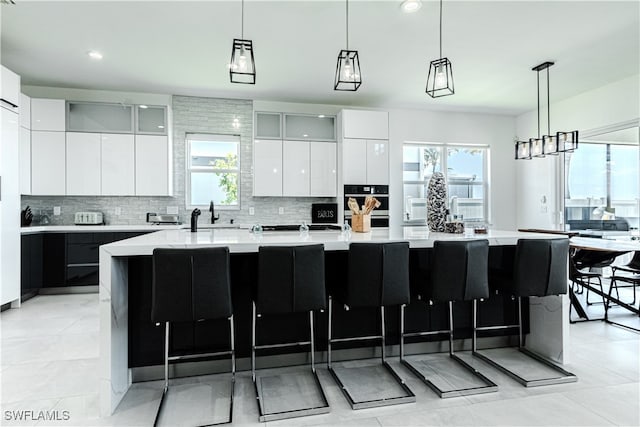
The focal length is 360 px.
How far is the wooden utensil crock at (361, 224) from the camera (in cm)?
305.5
